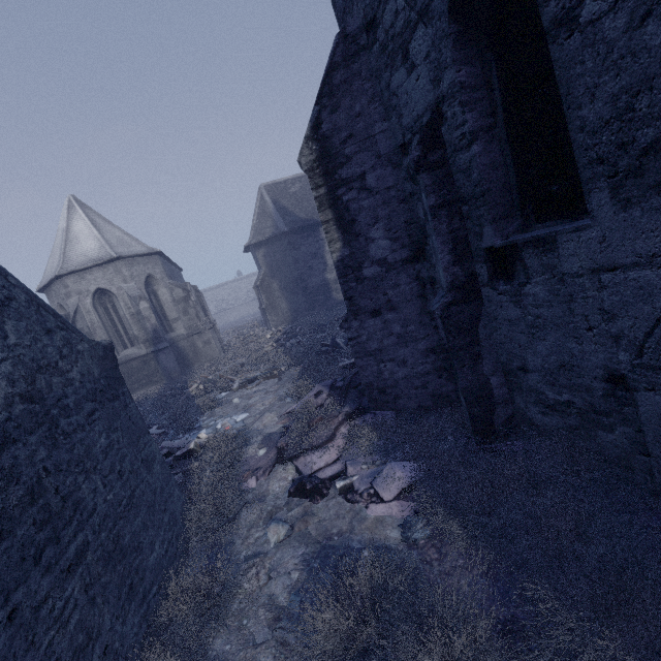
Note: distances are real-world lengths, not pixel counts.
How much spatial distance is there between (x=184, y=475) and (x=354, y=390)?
3793 millimetres

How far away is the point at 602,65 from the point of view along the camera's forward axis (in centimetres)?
232

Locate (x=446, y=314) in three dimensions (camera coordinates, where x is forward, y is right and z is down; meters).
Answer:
(4.33, 1.52, -0.21)

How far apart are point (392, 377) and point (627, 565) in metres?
3.69

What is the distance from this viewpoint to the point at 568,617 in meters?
2.33

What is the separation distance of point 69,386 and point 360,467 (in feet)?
12.9

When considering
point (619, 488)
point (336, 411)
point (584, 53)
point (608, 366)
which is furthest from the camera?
point (336, 411)

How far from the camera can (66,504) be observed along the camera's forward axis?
3055 millimetres

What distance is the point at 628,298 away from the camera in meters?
2.71

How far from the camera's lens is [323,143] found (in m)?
5.09

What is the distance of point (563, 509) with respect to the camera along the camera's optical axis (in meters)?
3.11

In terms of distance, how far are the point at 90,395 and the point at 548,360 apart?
542cm

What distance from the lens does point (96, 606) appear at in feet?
9.60

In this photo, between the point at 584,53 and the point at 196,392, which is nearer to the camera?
the point at 584,53

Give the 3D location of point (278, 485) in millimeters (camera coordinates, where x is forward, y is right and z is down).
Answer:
(5637, -890, 2651)

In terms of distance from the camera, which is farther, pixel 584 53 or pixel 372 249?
pixel 372 249

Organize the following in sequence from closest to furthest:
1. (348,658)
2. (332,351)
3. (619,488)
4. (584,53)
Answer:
1. (584,53)
2. (348,658)
3. (619,488)
4. (332,351)

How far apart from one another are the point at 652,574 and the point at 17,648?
171 inches

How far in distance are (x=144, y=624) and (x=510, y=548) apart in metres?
3.69

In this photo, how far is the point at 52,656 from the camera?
2.38 m

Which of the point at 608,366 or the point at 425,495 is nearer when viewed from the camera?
the point at 608,366

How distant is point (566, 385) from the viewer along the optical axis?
11.7 feet

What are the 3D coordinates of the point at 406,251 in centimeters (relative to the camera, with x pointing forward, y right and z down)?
(518, 119, -124)
